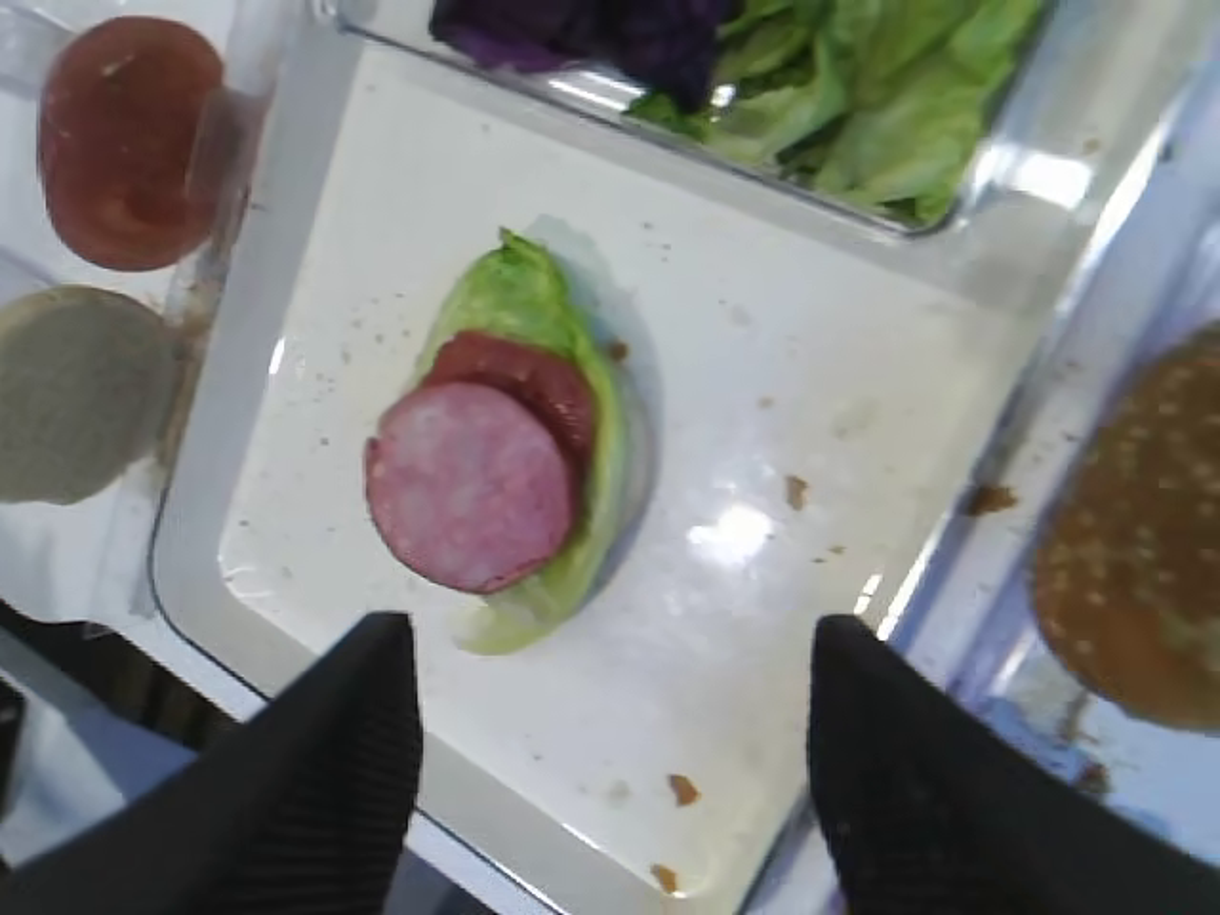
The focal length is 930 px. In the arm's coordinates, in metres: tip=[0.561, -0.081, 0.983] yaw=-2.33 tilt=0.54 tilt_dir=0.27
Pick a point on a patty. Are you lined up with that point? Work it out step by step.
Patty: at (471, 487)
Where the gripper would land: (866, 463)
Offset right in the image ~ -0.103 m
Offset up in the image ~ -0.008 m
Image right, in the arm's axes = (cos(yaw), sin(yaw)) = (cos(-2.33), sin(-2.33)) = (-0.688, -0.725)
Image up, in the arm's axes = (-sin(yaw), cos(yaw)) = (0.725, -0.688)
Move = offset right * image right + offset up * image up = -0.103 * (-0.688, -0.725) + (-0.008) * (0.725, -0.688) = (0.065, 0.080) m
Goal = tip + move = (0.561, -0.081) + (0.065, 0.080) = (0.626, -0.001) m
Distance to move = sqrt(0.065**2 + 0.080**2) = 0.103 m
Lined up (within 0.02 m)? 0.103 >= 0.02, so no
